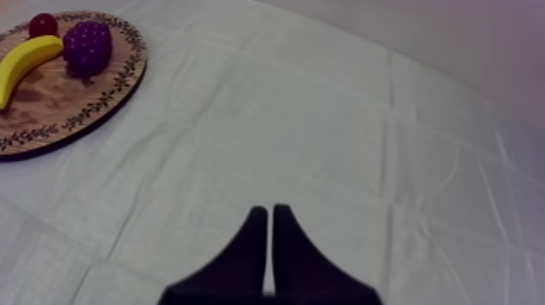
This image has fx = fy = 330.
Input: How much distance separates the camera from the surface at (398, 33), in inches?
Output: I'd estimate 22.3 inches.
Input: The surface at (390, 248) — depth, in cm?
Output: It's roughly 30.4 centimetres from the lens.
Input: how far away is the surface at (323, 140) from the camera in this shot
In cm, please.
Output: The surface at (323, 140) sits about 38.2 centimetres away.
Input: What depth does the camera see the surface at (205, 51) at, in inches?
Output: Close to 17.8 inches.
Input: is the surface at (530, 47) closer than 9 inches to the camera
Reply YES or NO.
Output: NO
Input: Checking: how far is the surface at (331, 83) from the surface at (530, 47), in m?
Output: Around 0.469 metres, point to point.
